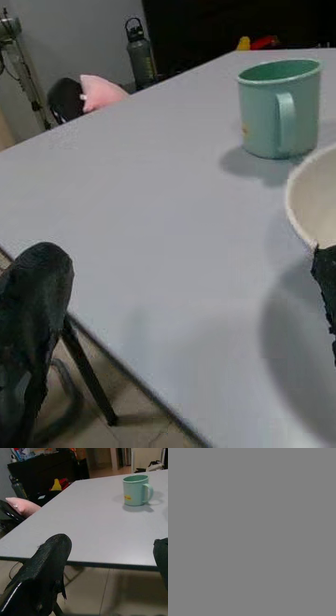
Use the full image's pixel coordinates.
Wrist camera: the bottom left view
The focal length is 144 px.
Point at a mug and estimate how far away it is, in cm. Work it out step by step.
Position in the image: (136, 489)
Opposite edges: (123, 491), (152, 489)
Span in the image = sqrt((152 - 123)^2 + (491 - 489)^2) = 29 px
Real span: about 8.5 cm
Depth = focal length * real span / span in the image = 144 * 8.5 / 29 = 42.2 cm
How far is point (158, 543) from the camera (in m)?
0.088
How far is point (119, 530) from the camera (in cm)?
35.5
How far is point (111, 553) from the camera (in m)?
0.289
